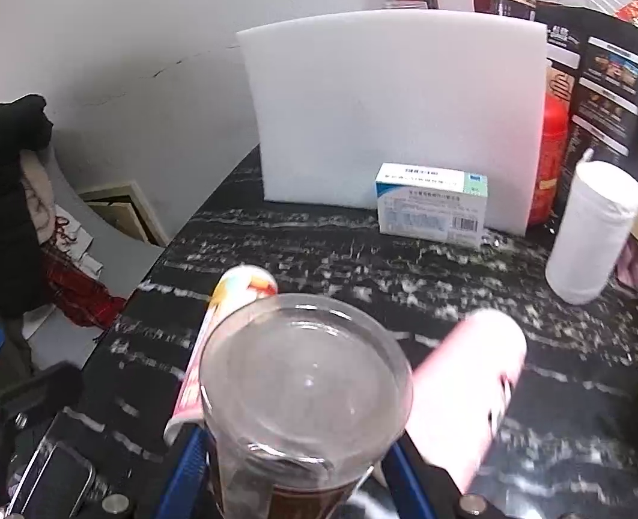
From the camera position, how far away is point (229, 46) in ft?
1.96

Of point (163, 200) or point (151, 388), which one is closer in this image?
point (151, 388)

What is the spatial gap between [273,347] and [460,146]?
1.148ft

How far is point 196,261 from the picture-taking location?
46.2 cm

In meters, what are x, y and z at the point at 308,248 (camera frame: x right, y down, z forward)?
(-0.012, -0.014, 0.438)

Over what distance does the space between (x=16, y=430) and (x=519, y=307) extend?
0.39 meters

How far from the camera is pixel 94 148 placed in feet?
2.90

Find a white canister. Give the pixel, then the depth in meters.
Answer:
(592,231), 0.269 meters

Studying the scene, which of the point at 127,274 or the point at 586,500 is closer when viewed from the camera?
the point at 586,500

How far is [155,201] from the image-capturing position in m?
0.98

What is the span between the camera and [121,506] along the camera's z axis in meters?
0.06

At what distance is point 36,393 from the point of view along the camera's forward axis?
0.10 m

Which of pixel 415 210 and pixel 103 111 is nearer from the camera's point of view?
pixel 415 210

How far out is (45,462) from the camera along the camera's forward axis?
0.27 m

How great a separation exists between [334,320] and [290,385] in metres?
0.03

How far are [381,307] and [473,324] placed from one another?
0.11m

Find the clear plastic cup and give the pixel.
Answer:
[304,411]

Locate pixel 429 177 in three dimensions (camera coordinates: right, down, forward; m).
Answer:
(0.119, -0.092, 0.381)

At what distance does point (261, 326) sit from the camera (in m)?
0.11
